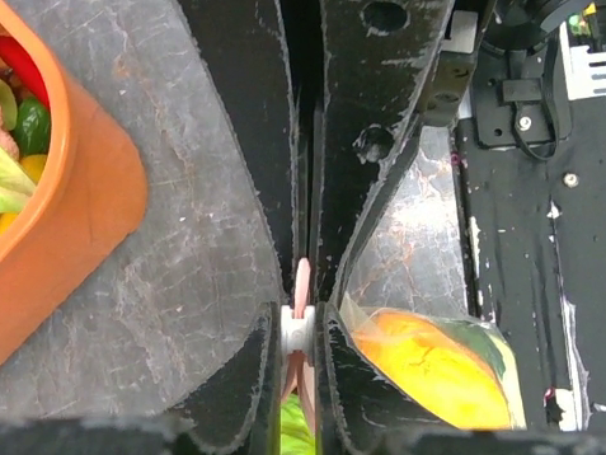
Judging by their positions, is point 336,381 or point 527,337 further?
point 527,337

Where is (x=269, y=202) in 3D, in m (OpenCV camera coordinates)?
(-0.008, -0.006, 0.135)

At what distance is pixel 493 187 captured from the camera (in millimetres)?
420

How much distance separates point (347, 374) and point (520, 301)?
1.148 feet

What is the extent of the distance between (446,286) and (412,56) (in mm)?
336

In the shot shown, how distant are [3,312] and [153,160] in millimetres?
169

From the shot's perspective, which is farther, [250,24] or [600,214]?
[600,214]

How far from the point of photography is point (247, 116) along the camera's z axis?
12.1 centimetres

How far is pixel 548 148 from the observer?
414 mm

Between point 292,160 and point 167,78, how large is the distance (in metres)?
0.372

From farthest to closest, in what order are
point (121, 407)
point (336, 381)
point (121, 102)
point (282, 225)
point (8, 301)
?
point (121, 102)
point (121, 407)
point (8, 301)
point (282, 225)
point (336, 381)

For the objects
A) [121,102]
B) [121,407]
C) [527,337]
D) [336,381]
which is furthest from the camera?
[121,102]

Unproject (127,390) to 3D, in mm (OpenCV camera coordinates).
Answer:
(-140, 130, 433)

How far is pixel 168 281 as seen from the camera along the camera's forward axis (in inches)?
17.36

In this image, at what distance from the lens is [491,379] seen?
22.4 cm

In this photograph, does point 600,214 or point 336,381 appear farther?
point 600,214

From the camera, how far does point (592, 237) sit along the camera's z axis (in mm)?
404

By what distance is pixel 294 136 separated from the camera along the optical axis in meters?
0.123

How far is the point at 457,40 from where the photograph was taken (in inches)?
5.24

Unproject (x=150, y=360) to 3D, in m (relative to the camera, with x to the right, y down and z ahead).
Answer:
(-0.122, 0.106, 0.435)

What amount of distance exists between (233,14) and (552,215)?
1.214 ft

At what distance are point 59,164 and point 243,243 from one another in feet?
0.590

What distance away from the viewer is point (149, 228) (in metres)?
0.449
